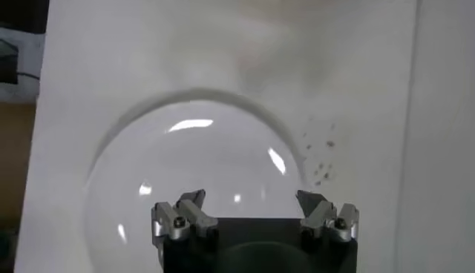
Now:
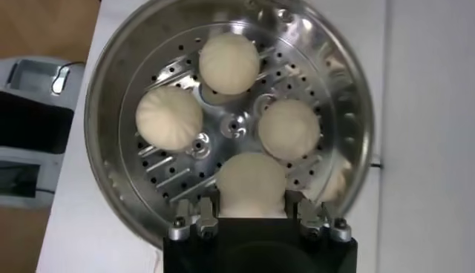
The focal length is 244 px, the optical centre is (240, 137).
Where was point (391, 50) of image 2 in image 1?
out of view
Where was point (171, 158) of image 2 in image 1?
out of view
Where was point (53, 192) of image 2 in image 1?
[38, 78]
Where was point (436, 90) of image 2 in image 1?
out of view
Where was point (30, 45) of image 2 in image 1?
out of view
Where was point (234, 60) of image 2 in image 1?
out of view
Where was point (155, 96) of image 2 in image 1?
out of view
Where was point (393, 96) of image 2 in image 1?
out of view
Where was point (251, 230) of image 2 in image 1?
on the gripper
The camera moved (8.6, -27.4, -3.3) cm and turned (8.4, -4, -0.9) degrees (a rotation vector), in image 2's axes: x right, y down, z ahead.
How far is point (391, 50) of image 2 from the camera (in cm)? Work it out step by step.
Same point in image 1: out of view, so can't triangulate
Estimated depth: about 51.9 cm
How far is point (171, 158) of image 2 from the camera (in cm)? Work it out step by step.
Same point in image 1: out of view, so can't triangulate
Estimated depth: about 30.4 cm
